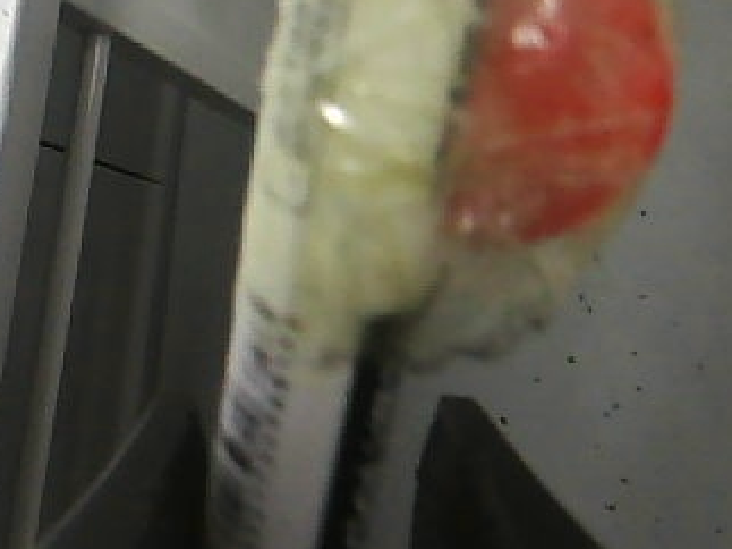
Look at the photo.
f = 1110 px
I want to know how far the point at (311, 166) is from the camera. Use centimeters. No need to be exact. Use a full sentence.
The depth of the point at (311, 166) is 8 centimeters.
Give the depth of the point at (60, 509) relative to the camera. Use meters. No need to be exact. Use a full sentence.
From the lens, the point at (60, 509) is about 0.41 meters away.
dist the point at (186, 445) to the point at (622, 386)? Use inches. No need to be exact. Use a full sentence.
The actual distance between the point at (186, 445) and the point at (622, 386) is close to 37 inches.
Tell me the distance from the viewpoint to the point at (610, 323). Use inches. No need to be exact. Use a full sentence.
The point at (610, 323) appears at a camera distance of 40 inches.
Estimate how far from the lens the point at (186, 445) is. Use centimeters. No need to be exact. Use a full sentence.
The point at (186, 445) has a depth from the camera of 10 centimeters.
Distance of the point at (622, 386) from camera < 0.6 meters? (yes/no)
No
